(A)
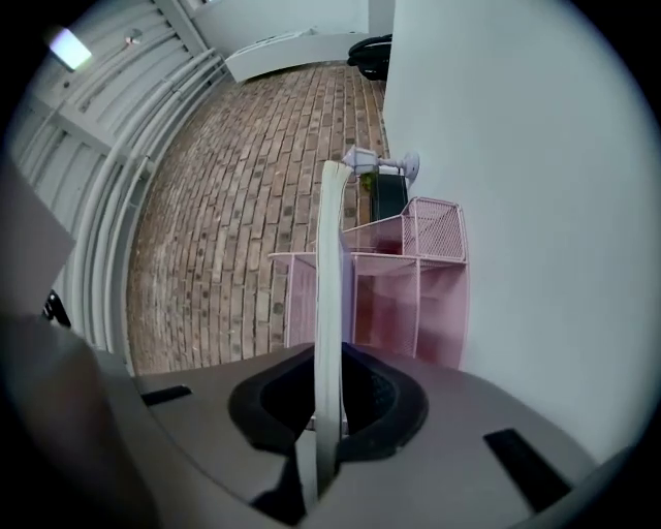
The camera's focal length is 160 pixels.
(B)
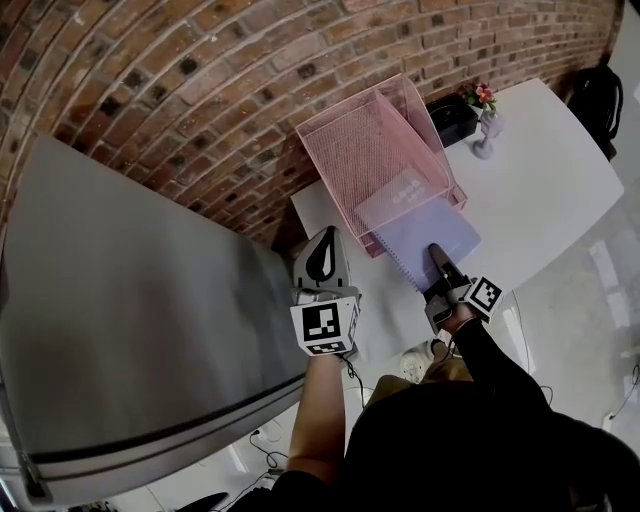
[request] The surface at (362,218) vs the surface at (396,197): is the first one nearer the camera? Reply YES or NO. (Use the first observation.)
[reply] NO
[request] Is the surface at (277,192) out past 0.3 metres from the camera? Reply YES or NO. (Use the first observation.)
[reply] YES
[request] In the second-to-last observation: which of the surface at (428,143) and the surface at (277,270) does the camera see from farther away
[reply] the surface at (277,270)
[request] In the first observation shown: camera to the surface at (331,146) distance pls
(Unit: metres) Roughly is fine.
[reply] roughly 0.60 metres
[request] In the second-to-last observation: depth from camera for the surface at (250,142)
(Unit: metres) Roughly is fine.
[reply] roughly 0.65 metres
